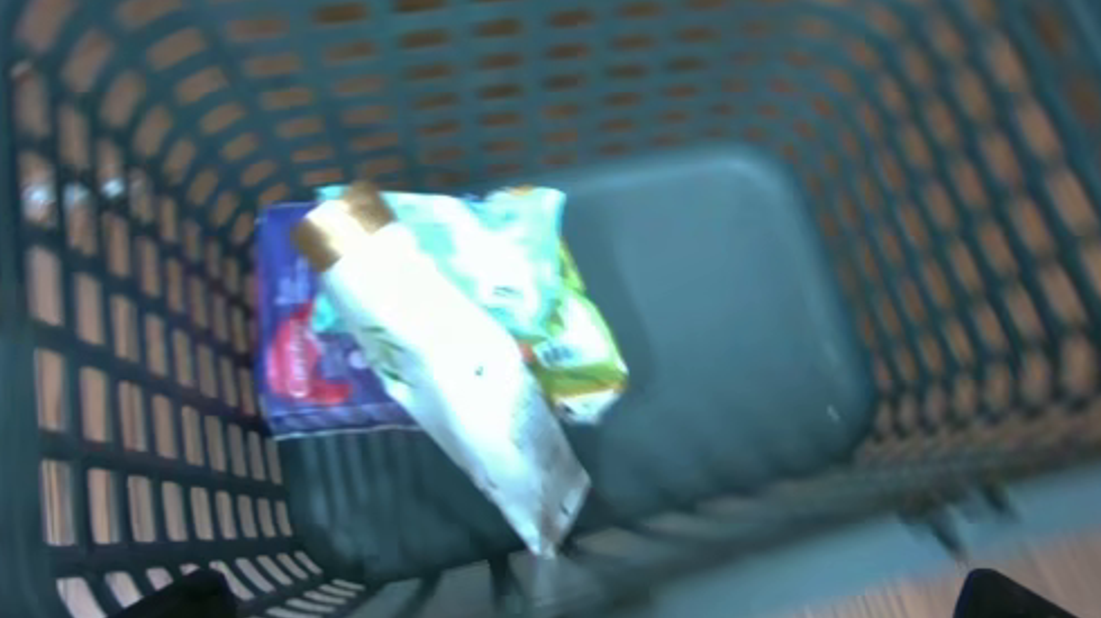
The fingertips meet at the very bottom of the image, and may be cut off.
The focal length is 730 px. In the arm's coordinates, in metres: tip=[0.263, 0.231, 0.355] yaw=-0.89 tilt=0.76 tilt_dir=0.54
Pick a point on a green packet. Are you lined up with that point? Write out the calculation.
Green packet: pixel (490, 239)
Spot straight below the gripper: (504, 588)
Offset right in the picture: about -0.014 m
Offset up in the picture: about 0.175 m
Picture right, in the arm's axes = (cos(yaw), sin(yaw)) = (cos(-0.89), sin(-0.89)) = (0.629, -0.777)
Picture up, in the arm's axes = (-sin(yaw), cos(yaw)) = (0.777, 0.629)
Move = offset right * picture right + offset up * picture up = -0.014 * (0.629, -0.777) + 0.175 * (0.777, 0.629) = (0.127, 0.121) m
Goal = tip + move = (0.263, 0.231) + (0.127, 0.121) = (0.390, 0.352) m
Distance to move = sqrt(0.127^2 + 0.121^2) = 0.175 m
Lined up (within 0.02 m)? 0.175 >= 0.02, so no
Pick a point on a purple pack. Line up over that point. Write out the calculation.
Purple pack: pixel (320, 387)
Spot straight below the gripper: (504, 588)
Offset right in the picture: about -0.098 m
Offset up in the picture: about 0.097 m
Picture right, in the arm's axes = (cos(yaw), sin(yaw)) = (cos(-0.89), sin(-0.89)) = (0.629, -0.777)
Picture up, in the arm's axes = (-sin(yaw), cos(yaw)) = (0.777, 0.629)
Move = offset right * picture right + offset up * picture up = -0.098 * (0.629, -0.777) + 0.097 * (0.777, 0.629) = (0.014, 0.137) m
Goal = tip + move = (0.263, 0.231) + (0.014, 0.137) = (0.277, 0.368) m
Distance to move = sqrt(0.014^2 + 0.137^2) = 0.138 m
Already lined up (within 0.02 m)? 0.138 >= 0.02, so no
